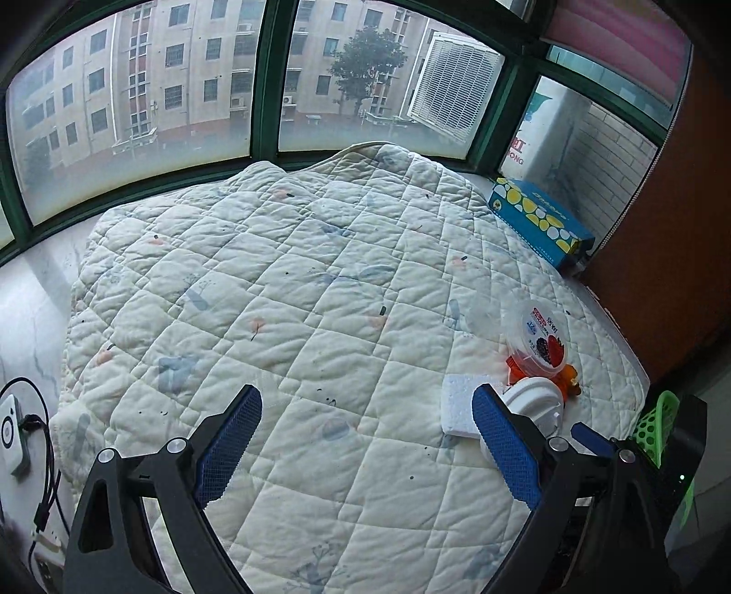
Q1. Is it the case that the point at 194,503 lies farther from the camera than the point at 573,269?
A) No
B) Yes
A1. A)

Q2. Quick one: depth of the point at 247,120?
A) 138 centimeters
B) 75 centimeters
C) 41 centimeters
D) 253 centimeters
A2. C)

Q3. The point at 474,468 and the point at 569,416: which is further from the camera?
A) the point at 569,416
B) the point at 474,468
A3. A)

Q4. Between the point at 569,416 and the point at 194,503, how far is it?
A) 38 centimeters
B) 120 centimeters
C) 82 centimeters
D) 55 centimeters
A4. A)

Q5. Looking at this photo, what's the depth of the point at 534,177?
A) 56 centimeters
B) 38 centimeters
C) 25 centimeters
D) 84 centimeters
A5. D)

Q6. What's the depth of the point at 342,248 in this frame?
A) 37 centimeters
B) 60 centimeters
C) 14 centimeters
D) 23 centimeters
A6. A)

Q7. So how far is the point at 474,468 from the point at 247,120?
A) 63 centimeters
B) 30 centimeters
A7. A)

